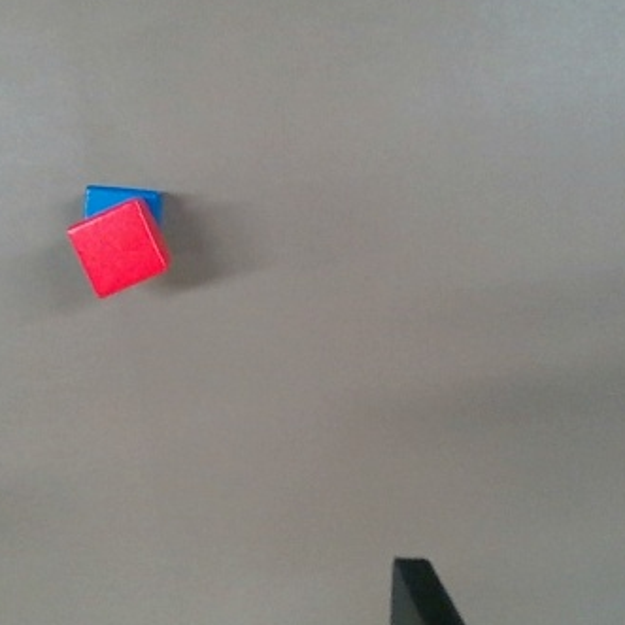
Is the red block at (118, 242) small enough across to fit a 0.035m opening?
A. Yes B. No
B
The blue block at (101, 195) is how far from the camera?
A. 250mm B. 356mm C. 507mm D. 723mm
C
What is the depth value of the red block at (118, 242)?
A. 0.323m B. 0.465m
B
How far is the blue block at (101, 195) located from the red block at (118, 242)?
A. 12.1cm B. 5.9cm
B
